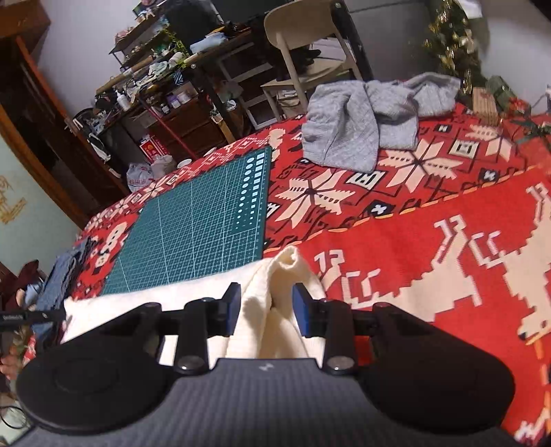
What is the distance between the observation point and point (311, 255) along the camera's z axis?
22.3 cm

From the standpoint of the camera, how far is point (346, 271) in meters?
0.195

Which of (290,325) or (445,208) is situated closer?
(290,325)

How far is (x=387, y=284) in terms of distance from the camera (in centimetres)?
17.1

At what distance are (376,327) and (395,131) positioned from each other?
276 mm

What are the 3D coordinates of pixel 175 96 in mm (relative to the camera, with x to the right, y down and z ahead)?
(-659, -957, 1619)

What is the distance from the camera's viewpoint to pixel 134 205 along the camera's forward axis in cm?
55.5

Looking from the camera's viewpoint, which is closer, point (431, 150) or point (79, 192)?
point (431, 150)

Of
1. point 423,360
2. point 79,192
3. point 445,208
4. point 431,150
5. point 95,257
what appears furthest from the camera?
point 79,192

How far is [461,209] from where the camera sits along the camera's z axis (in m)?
0.175

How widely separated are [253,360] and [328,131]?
0.294m

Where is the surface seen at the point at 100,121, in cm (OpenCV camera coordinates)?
(-146.0, -93.3, 178.5)

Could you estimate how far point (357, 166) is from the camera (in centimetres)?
27.0

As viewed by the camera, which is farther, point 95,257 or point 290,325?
point 95,257

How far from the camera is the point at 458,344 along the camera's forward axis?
52 millimetres

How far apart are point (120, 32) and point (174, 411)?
2427 mm

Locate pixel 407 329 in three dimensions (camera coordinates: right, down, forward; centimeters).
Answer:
(4.6, 3.3, 6.8)

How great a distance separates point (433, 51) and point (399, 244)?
1.400 m

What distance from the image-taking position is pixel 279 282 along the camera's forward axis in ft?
0.529

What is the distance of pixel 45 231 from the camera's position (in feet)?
4.283

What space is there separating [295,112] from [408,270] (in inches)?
63.01

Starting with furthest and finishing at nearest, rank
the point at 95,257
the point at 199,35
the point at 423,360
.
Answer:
1. the point at 199,35
2. the point at 95,257
3. the point at 423,360

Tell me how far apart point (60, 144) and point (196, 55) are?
6.635ft
